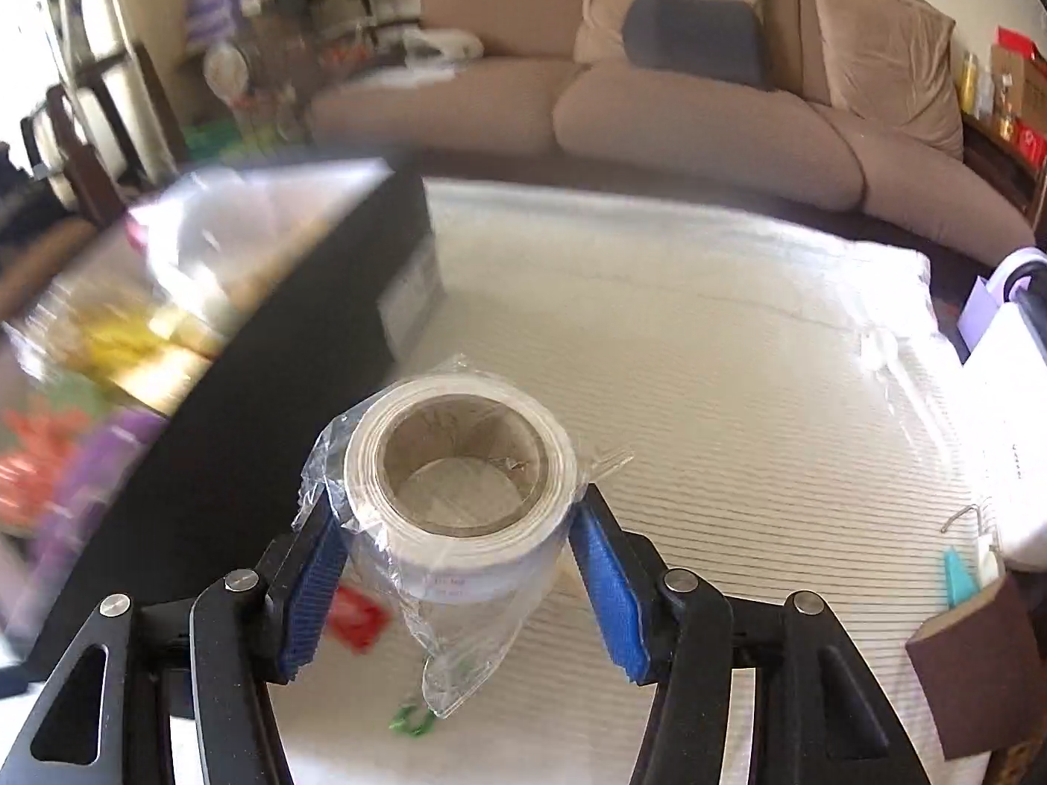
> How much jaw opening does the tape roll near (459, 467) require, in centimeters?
Approx. 5.4cm
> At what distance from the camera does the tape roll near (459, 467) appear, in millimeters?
Approx. 118mm
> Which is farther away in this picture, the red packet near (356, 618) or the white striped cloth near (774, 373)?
The white striped cloth
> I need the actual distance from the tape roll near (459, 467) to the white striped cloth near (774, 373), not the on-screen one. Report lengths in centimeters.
Approx. 23.4cm
